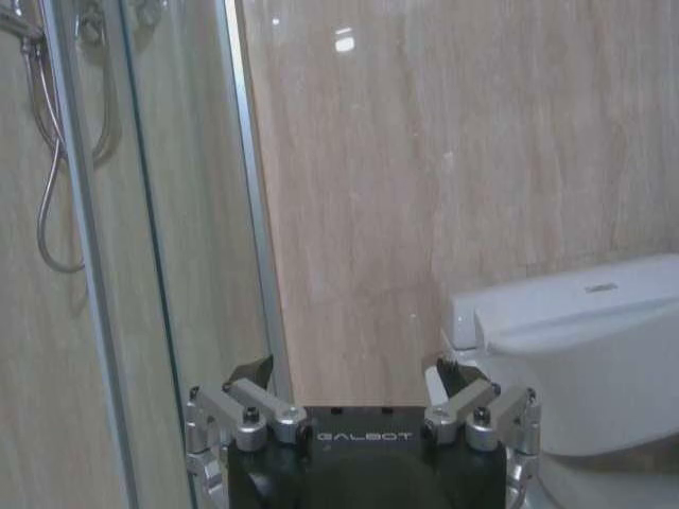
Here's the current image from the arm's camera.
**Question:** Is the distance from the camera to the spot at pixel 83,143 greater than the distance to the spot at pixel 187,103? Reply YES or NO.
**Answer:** NO

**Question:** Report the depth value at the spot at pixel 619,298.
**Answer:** ~45.3 centimetres

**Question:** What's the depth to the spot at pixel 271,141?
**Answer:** ~80.6 centimetres

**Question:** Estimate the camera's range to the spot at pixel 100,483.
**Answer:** ~83.9 centimetres

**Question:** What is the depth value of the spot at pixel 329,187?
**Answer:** ~79.7 centimetres

